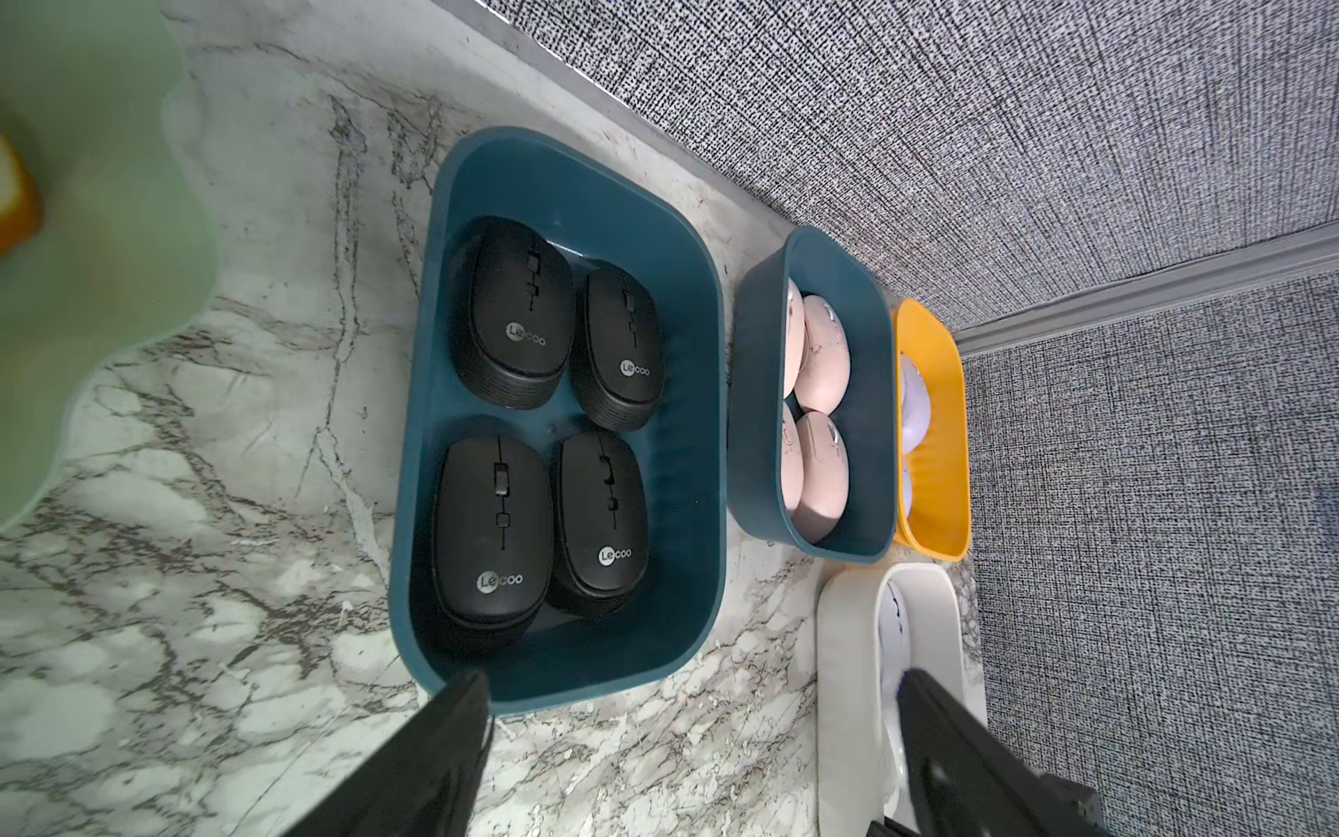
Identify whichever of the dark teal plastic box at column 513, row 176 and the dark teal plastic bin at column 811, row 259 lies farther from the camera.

The dark teal plastic bin.

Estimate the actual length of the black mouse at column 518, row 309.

9.4 centimeters.

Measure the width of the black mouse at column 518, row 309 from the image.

5.7 centimeters.

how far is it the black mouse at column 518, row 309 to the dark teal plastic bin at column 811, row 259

25.3 centimeters.

